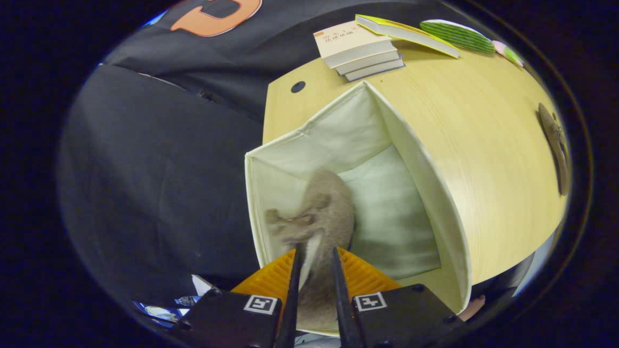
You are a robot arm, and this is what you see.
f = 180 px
| depth of pixel (x=194, y=292) | 52.5 cm |
| depth of pixel (x=380, y=248) | 24.4 cm |
| depth of pixel (x=312, y=88) | 45.7 cm |
| depth of pixel (x=204, y=247) | 64.3 cm |
| depth of pixel (x=350, y=65) | 31.7 cm |
